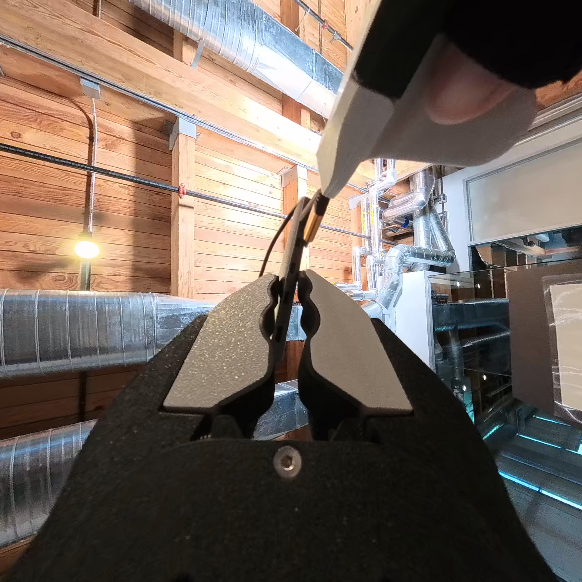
What's the distance from my viewpoint to the surface at (x=115, y=346)? In centimetres, please.
142 cm
The surface at (x=183, y=203) — depth? In centimetres, please.
201 cm
What's the 3D distance the surface at (x=17, y=178) to the surface at (x=252, y=151)? In centimetres, please.
184 cm
How far is the surface at (x=252, y=151) from where the picture was taken? In centimetres, please.
255 cm
Looking at this photo, what's the depth of the surface at (x=181, y=79)? In centimetres, please.
181 cm
For this image, determine the depth of the surface at (x=17, y=178). In centimetres, please.
168 cm
Could you work out the distance between the surface at (x=115, y=346) and the surface at (x=181, y=79)? In centimetres, please.
194 cm
Would the surface at (x=463, y=176) be farther from the viewpoint than the surface at (x=31, y=474)? Yes or no?
yes
